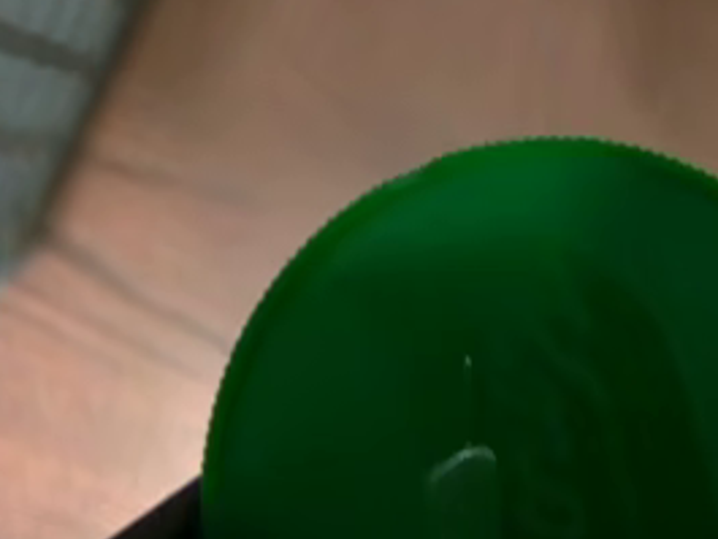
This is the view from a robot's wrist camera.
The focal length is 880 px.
<question>Determine the distance from point (559, 112) to point (153, 36). Answer in millimetres.</question>
<answer>197 millimetres.</answer>
<question>Where along the depth axis is point (312, 437), counting from the camera? Answer in millimetres.</question>
<answer>82 millimetres.</answer>
<question>Give the depth of point (158, 304) relative to the camera. Answer in millimetres.</question>
<answer>446 millimetres.</answer>
<question>Depth to point (375, 534), please. Answer in millimetres.</question>
<answer>79 millimetres.</answer>
<question>Measure how far point (158, 304) and point (283, 521) are from each other. Answer in millimetres.</question>
<answer>376 millimetres.</answer>
<question>Guess how far point (153, 36) is from the lens. Answer in millimetres.</question>
<answer>439 millimetres.</answer>
